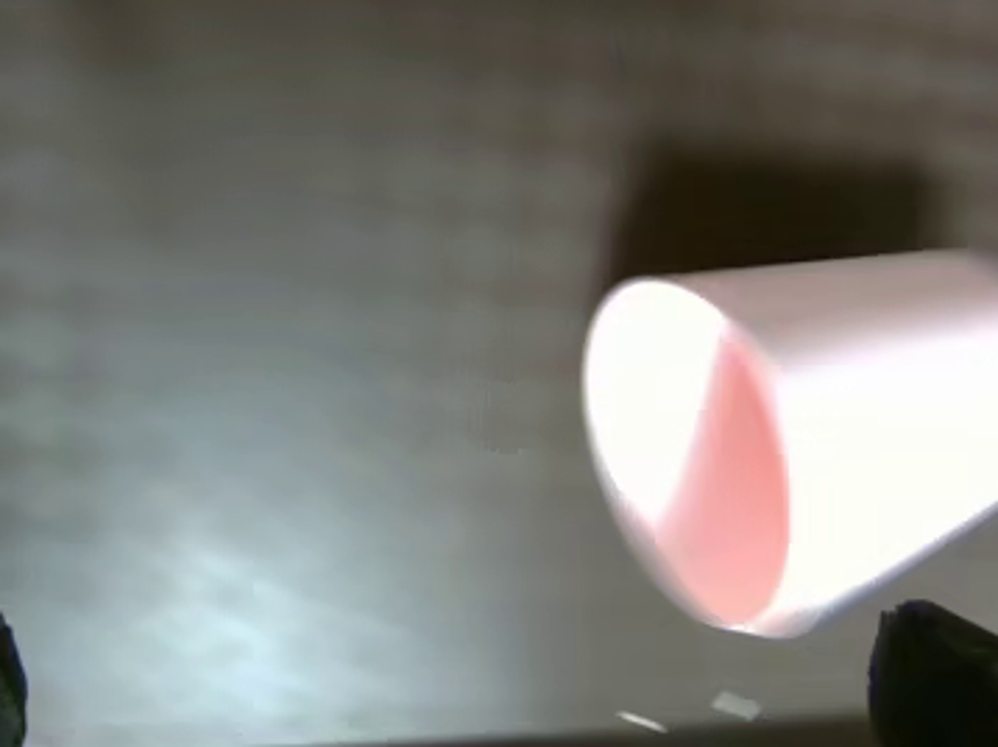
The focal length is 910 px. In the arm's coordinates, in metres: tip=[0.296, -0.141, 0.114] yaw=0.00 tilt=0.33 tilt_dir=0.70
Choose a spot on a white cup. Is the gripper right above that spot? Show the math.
White cup: pixel (837, 399)
Going straight down, the gripper lands at: (302, 354)
Offset right in the image ~ 0.094 m
Offset up in the image ~ 0.003 m
Image right, in the arm's axes = (cos(yaw), sin(yaw)) = (cos(0.00), sin(0.00)) = (1.000, 0.000)
Image up, in the arm's axes = (-sin(yaw), cos(yaw)) = (0.000, 1.000)
Move = offset right * image right + offset up * image up = 0.094 * (1.000, 0.000) + 0.003 * (0.000, 1.000) = (0.094, 0.003) m
Target = tip + move = (0.296, -0.141) + (0.094, 0.003) = (0.390, -0.138) m
Distance to move = sqrt(0.094**2 + 0.003**2) = 0.094 m
Lined up (within 0.02 m)? 0.094 >= 0.02, so no
